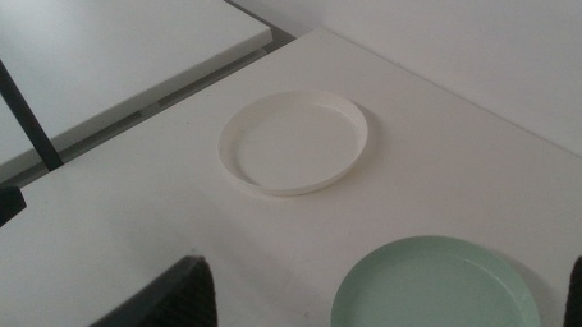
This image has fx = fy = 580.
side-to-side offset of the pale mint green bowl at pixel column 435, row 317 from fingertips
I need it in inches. Right: 2.4 inches
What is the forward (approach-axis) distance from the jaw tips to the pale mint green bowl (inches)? 13.5 inches
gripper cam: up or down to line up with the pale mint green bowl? Down
